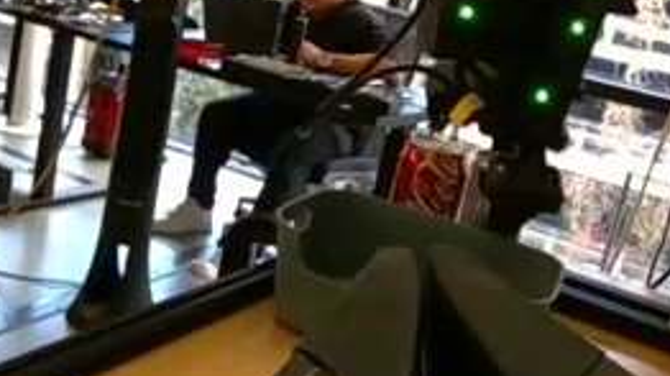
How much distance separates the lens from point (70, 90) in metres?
3.552

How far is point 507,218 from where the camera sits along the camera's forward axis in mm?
652

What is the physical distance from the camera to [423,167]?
757mm

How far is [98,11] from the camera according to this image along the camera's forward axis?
9.006 ft

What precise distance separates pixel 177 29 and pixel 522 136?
5.862 ft

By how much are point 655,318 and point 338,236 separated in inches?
12.62

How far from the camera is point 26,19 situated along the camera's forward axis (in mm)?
2793

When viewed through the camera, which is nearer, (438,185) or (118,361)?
(118,361)

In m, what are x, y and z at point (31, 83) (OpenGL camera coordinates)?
(-1.422, 0.493, -3.831)

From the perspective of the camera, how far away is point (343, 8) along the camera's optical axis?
2648mm

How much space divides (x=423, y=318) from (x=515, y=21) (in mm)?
525

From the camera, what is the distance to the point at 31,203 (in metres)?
3.173

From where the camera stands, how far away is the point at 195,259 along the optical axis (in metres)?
2.863

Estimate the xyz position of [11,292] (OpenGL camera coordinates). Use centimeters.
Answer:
(-97.0, -31.2, -247.8)

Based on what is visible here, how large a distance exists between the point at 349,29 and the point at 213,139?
636 millimetres

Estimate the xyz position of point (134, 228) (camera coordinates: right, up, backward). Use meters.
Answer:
(-0.593, -0.118, -2.442)

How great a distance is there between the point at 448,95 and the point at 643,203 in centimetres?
282.4

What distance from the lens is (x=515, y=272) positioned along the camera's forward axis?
65.3cm

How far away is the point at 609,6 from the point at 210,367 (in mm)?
375

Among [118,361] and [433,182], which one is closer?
[118,361]
